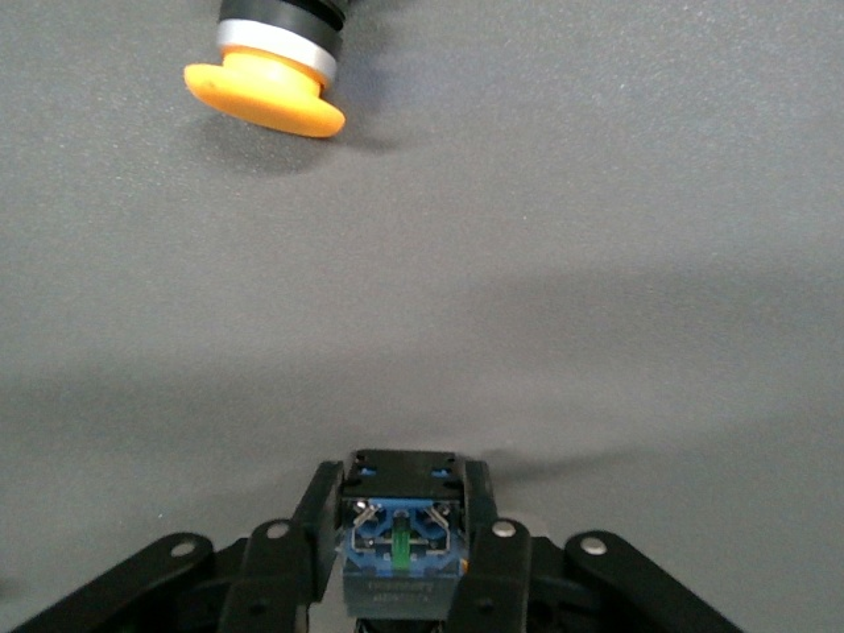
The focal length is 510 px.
width (the yellow button):
2 cm
the yellow button real-world length:
4 cm
camera range to the yellow button:
12 cm
